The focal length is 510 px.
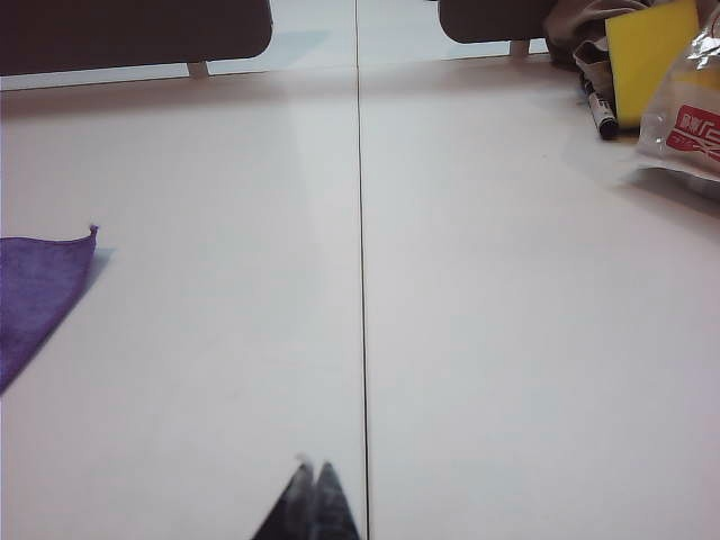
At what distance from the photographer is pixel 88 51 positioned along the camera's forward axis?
614mm

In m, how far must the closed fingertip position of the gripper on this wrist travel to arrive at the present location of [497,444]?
0.149

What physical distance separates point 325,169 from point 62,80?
1.493 feet

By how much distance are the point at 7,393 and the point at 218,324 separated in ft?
0.355

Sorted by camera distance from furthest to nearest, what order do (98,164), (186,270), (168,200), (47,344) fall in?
(98,164) > (168,200) > (186,270) > (47,344)

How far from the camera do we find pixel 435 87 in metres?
0.580

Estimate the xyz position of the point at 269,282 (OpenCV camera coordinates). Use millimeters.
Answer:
(-61, 9, 320)

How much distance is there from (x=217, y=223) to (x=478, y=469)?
0.838ft

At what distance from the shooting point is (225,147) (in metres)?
0.482

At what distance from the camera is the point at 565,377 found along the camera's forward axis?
25.0 centimetres

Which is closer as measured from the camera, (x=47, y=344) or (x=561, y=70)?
(x=47, y=344)

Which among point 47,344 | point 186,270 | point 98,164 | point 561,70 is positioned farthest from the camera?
point 561,70

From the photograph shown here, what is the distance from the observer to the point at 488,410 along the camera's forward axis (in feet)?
0.778

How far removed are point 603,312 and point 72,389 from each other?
28.3 cm

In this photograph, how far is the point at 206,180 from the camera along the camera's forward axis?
433 millimetres

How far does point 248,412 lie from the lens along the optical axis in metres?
0.243

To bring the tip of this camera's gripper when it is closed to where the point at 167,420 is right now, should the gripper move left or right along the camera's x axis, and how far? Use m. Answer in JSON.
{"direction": "left", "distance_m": 0.085}

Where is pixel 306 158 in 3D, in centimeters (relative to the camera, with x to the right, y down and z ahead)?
(-5.3, -9.8, 45.6)

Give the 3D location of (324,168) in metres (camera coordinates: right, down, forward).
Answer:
(-0.036, -0.086, 0.440)

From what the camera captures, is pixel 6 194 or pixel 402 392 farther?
pixel 6 194

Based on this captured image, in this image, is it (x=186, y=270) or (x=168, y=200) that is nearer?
(x=186, y=270)

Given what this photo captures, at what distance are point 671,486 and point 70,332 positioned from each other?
30.8cm

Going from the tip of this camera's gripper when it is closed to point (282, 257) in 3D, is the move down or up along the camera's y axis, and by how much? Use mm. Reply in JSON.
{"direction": "up", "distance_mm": 45}

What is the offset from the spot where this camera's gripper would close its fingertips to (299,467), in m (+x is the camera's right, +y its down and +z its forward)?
(-0.020, 0.048, 0.124)

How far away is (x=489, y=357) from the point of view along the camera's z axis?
0.860ft

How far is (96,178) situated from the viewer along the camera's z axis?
0.445m

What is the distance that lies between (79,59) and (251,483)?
1.997 feet
